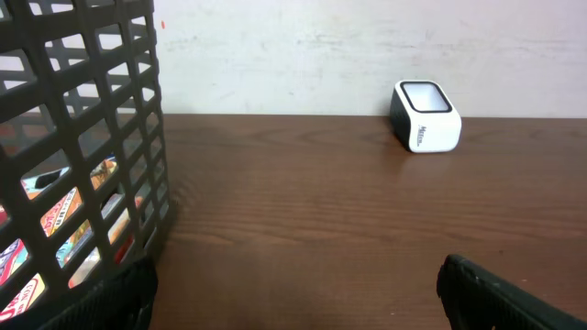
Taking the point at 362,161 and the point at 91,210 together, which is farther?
the point at 362,161

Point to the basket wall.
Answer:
(91, 137)

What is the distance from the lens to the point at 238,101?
0.602 m

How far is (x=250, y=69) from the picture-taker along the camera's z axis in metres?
0.569

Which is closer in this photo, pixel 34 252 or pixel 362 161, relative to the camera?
pixel 34 252

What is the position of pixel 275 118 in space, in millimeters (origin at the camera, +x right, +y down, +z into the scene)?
(-40, -94, 601)

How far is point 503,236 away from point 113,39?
2.199ft

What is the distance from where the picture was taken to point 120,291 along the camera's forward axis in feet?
0.266

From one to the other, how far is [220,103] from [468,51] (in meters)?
0.488

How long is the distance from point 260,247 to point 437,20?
50.0 centimetres

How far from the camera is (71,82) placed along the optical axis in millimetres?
143

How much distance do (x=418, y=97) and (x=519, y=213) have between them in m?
0.233

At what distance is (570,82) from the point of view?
0.596 meters

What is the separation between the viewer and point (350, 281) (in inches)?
11.19

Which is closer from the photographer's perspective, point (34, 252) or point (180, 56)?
point (34, 252)

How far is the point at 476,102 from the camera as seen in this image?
2.009 ft

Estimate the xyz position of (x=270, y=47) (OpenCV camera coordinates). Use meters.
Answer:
(-0.047, -0.218, 0.548)

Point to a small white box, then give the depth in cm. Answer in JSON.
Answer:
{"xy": [427, 128], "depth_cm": 46.6}

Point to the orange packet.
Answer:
(64,215)

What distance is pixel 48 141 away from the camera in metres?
0.132
